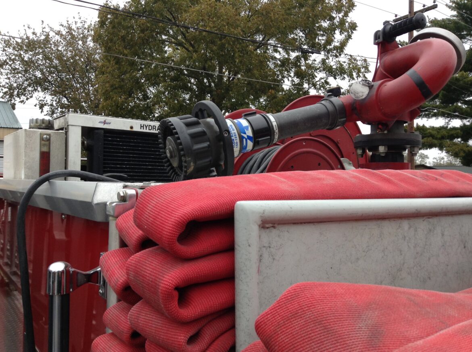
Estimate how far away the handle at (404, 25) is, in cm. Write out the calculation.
Edge pixels: (381, 35), (426, 20)
Physical size: about 13.6 cm
Size in pixels = sqrt((426 - 381)^2 + (35 - 20)^2) = 47 px
Focal length: about 450 px
Depth = focal length * physical size / size in pixels = 450 * 13.6 / 47 = 130.2 cm
